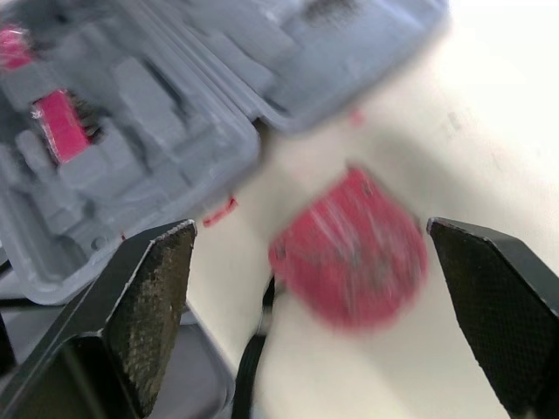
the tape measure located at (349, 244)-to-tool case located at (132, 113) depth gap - 3.9 cm
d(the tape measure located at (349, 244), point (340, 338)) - 3.9 cm
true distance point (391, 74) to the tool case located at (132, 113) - 14.6 cm
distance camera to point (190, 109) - 18.4 cm
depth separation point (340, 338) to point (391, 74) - 4.8 cm
